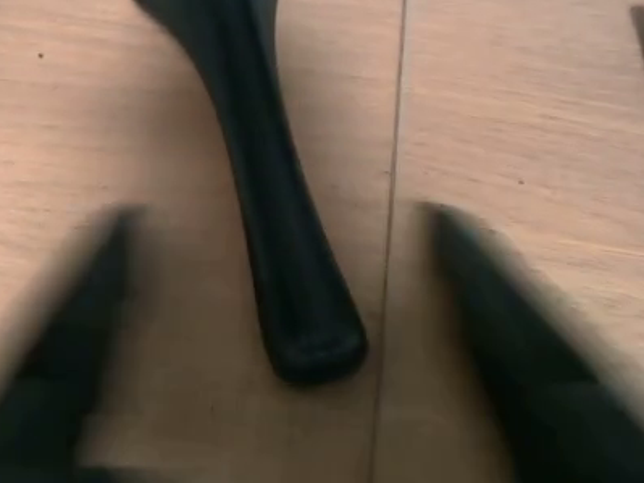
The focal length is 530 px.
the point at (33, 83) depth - 14 centimeters
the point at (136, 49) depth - 15 centimeters
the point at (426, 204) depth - 14 centimeters
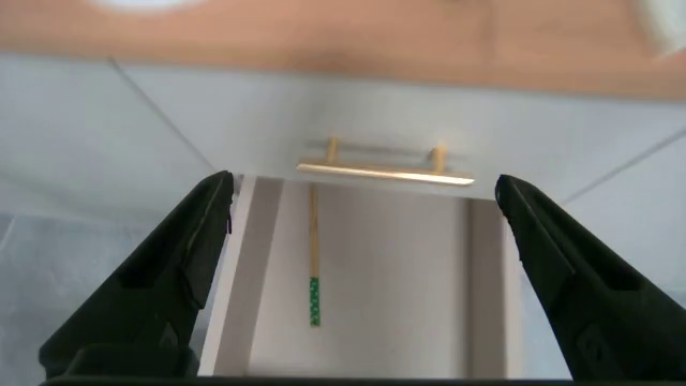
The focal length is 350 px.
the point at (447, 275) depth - 57 centimeters
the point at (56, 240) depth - 107 centimeters
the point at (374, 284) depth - 57 centimeters
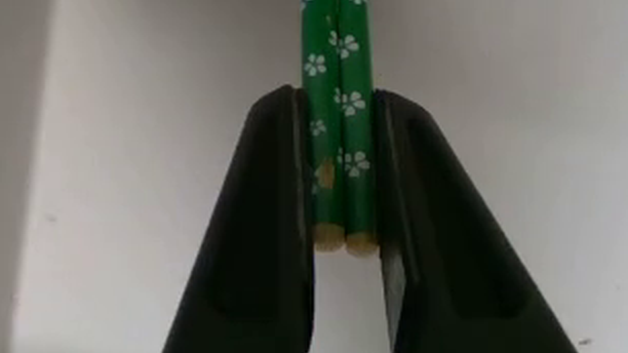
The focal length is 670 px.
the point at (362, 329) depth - 26 centimeters
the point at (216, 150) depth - 25 centimeters
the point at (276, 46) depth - 24 centimeters
